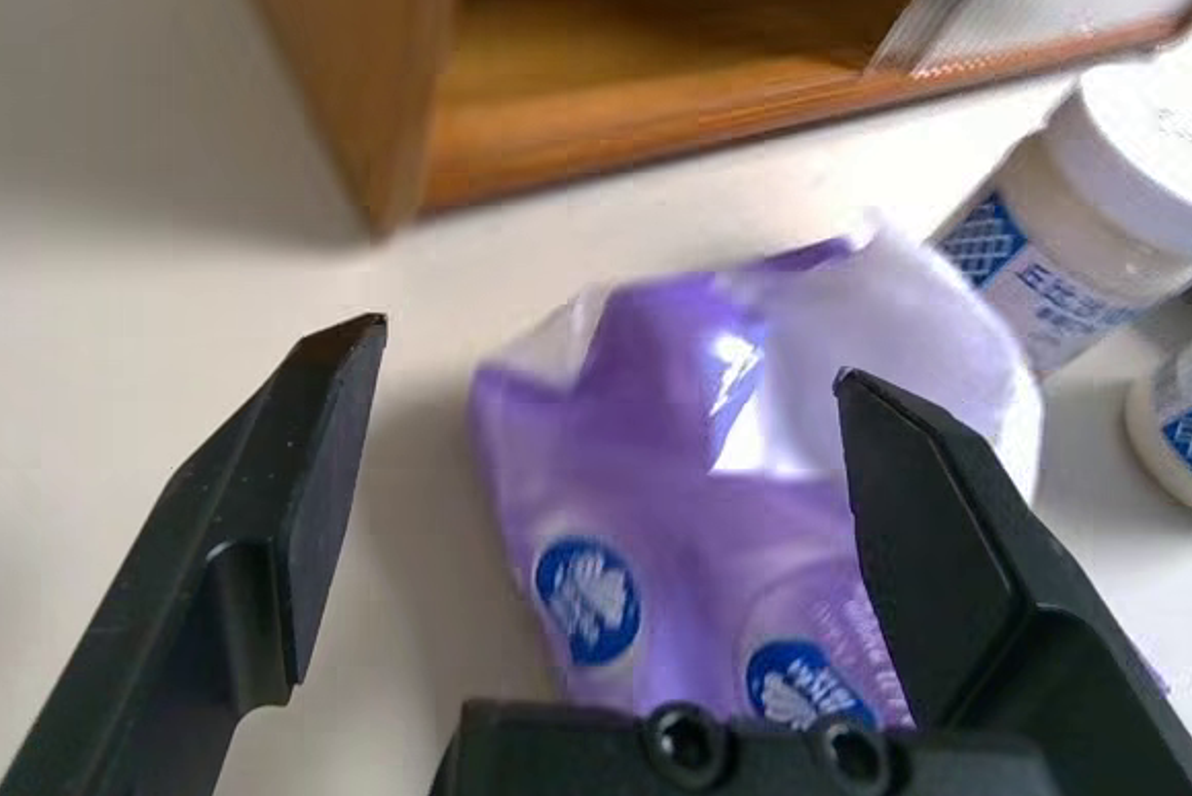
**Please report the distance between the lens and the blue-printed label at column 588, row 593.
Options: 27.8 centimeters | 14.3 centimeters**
14.3 centimeters

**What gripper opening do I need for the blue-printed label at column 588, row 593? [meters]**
0.015 meters

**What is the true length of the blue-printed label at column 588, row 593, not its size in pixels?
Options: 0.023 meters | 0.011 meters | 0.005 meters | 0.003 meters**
0.023 meters

